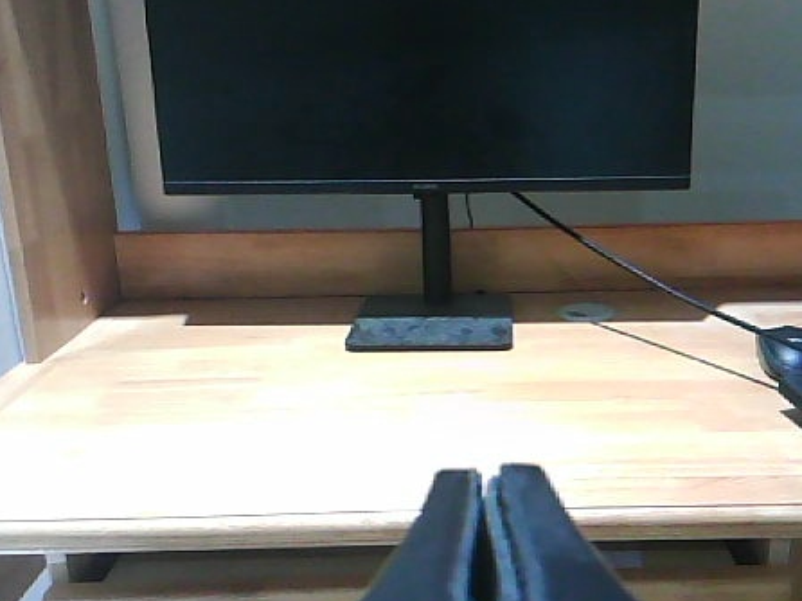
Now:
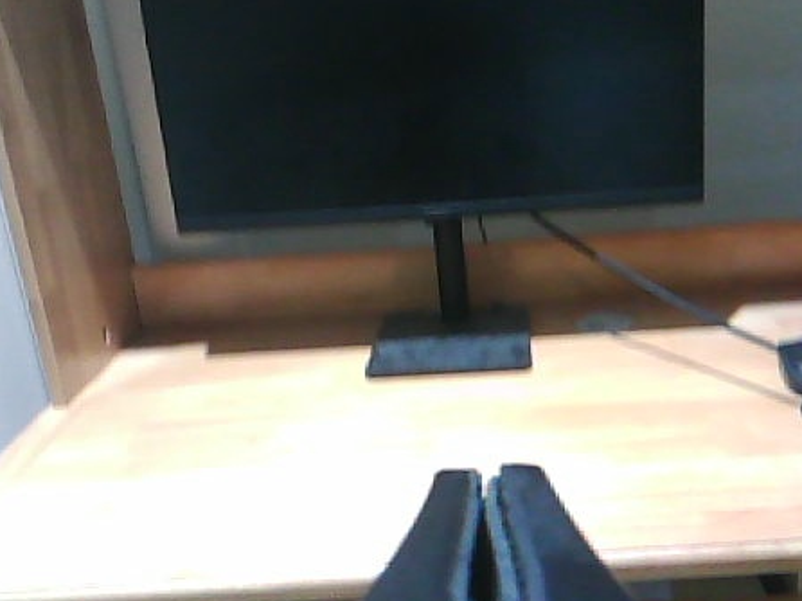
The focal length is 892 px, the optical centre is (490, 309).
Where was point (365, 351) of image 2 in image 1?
[346, 327]
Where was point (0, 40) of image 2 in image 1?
out of view
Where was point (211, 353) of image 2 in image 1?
[190, 323]
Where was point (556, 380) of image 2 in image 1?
[536, 358]
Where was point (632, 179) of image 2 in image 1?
[620, 163]
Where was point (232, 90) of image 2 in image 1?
[227, 53]
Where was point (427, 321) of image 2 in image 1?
[409, 301]
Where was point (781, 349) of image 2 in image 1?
[761, 333]
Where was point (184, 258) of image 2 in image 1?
[168, 229]
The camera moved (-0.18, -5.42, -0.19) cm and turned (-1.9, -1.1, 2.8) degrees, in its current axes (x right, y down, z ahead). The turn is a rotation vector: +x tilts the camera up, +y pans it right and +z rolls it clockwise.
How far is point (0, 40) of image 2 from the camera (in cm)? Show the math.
Match in image 1: out of view, so can't triangulate
Depth by eye ~ 80.2 cm
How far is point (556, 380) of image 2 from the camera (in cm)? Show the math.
Match in image 1: (536, 358)
Lens distortion: small
With the camera's turn undone = (536, 358) rotated by (1.9, 1.1, -2.8) degrees = (555, 326)
Parallax in y = 326 - 380 = -54 px
Pixels from centre = 326 - 309 = 17 px
Depth = (focal length * move down - pixels from centre * move ahead) / parallax = (892 * (-5.42) - 17 * (-0.19)) / (-54) = (-4834.64 - (-3.23)) / (-54) = -4831.41 / (-54) = 89.5 cm
